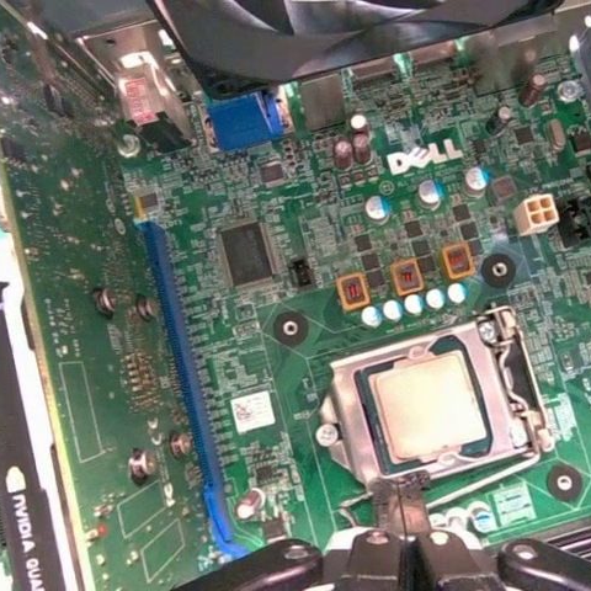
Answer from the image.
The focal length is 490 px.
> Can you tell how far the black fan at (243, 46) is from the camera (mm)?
That's 110 millimetres.
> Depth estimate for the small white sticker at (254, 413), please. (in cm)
16.5 centimetres, roughly.
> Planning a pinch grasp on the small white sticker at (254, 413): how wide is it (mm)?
13 millimetres or so.
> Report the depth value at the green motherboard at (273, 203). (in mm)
The green motherboard at (273, 203) sits about 172 millimetres away.
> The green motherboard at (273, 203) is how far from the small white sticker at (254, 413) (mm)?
The distance is about 73 millimetres.
